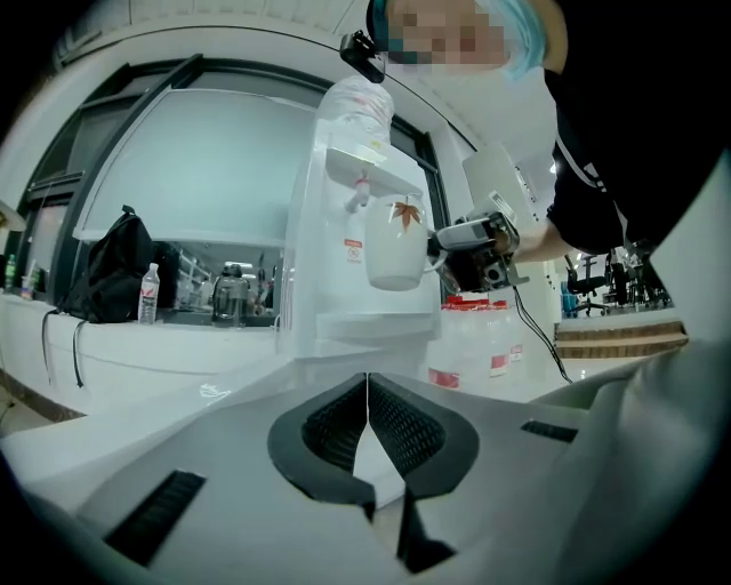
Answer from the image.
Question: How much distance lies between the spot at (x=392, y=342) and the tap at pixel (x=360, y=189), point to point, in centimetres? Use a full sentence.
Answer: The estimated distance from the tap at pixel (x=360, y=189) to the spot at (x=392, y=342) is 26.3 cm.

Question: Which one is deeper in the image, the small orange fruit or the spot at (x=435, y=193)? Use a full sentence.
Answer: I can't see the small orange fruit here.

